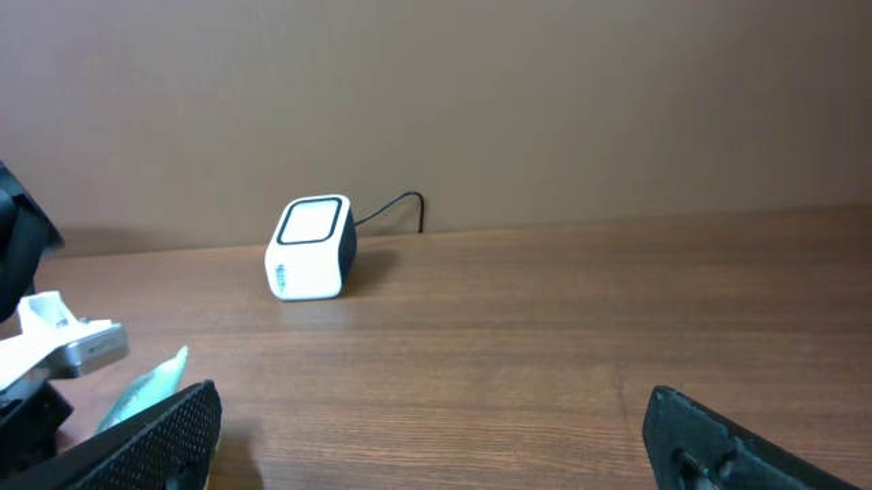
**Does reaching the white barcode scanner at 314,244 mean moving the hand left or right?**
left

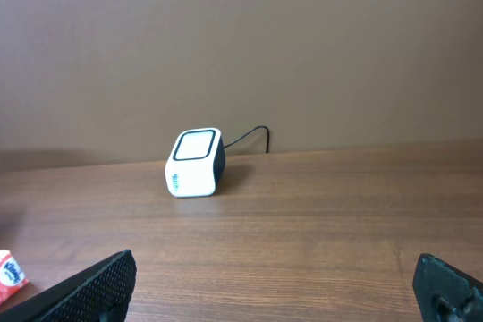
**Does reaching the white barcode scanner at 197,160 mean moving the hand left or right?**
left

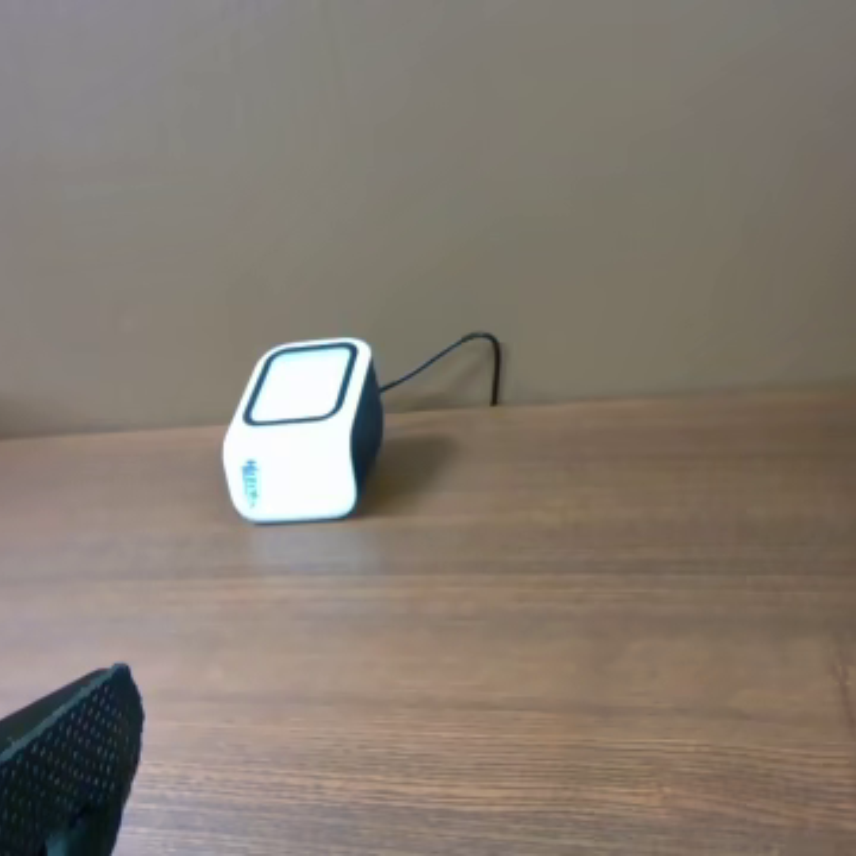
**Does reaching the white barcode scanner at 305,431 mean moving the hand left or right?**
left

